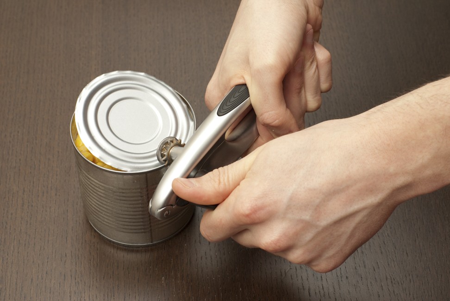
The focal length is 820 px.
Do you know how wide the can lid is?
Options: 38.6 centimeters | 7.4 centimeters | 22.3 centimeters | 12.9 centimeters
7.4 centimeters
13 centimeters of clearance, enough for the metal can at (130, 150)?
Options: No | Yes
Yes
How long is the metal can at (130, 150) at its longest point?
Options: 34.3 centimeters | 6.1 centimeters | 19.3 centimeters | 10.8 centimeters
10.8 centimeters
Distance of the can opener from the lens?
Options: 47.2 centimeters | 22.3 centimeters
47.2 centimeters
